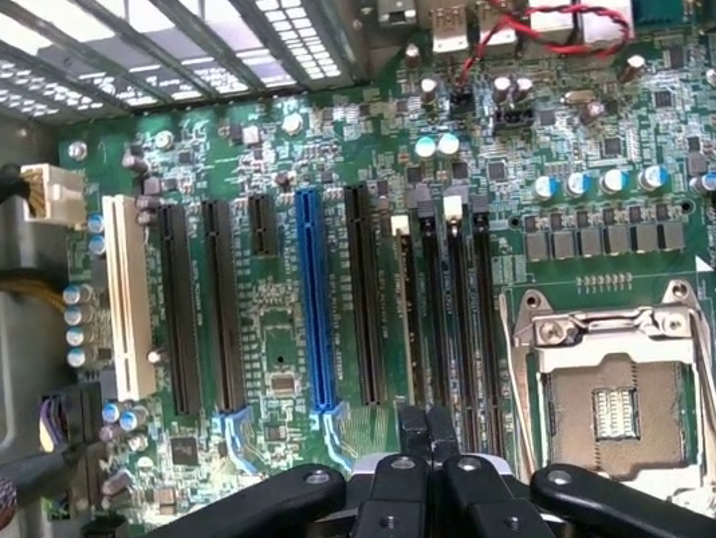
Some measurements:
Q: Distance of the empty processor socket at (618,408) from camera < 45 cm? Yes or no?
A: yes
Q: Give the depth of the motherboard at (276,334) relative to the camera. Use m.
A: 0.227
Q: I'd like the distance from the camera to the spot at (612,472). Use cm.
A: 20.1
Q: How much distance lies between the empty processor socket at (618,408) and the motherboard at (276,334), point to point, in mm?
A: 142
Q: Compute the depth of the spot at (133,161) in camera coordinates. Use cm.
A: 22.5
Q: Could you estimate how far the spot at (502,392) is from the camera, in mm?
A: 209
